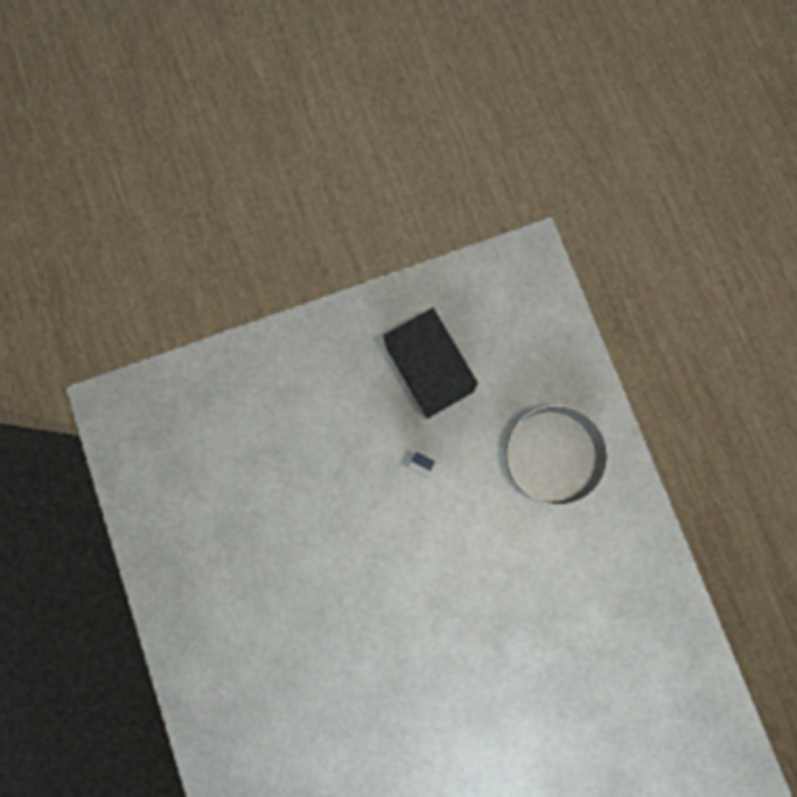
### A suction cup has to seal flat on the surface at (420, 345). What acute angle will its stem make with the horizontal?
90°

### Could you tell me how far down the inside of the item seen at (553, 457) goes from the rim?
4.1 cm

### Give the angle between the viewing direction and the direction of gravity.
8°

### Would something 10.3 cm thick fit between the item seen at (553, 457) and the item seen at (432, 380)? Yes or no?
No

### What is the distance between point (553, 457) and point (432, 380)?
18.2 cm

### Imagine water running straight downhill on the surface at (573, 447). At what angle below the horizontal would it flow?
0°

